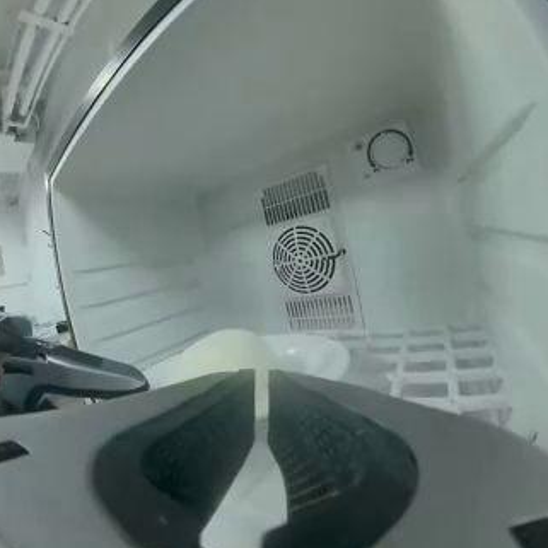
Can I get the width of the round fan grille at column 306, row 255?
Answer: About 0.079 m
